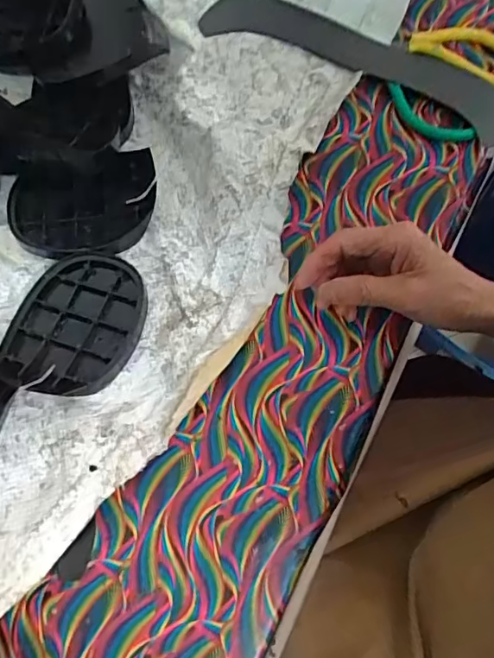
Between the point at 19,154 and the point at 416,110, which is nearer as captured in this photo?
the point at 19,154

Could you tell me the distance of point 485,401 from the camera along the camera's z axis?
22.22 inches

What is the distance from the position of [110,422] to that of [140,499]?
61 mm

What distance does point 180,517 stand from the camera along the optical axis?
38.2 cm

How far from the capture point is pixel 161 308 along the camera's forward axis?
0.434 m

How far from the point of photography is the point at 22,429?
0.398 meters

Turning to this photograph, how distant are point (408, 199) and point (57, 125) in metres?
0.309

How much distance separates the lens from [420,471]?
48.0 cm

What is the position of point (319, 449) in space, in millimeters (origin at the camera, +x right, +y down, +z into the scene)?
(54, 89, 395)

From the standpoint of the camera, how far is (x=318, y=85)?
1.696 ft

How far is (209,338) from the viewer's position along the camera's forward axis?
41.9 centimetres

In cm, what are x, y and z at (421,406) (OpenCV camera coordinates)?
(18.9, 8.4, 58.0)

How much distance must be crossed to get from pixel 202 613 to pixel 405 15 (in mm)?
544

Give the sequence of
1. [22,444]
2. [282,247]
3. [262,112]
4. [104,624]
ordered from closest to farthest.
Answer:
[104,624], [22,444], [282,247], [262,112]

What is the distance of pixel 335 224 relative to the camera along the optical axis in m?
0.464

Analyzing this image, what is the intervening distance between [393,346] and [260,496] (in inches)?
6.10

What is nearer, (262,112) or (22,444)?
(22,444)

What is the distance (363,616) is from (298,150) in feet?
1.291

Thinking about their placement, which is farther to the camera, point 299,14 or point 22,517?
point 299,14

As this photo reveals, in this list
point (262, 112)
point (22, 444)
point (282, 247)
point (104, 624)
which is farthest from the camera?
point (262, 112)

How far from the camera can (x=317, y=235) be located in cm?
45.8

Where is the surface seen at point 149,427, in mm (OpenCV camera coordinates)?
(-73, 73, 398)

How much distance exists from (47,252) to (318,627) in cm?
38.2
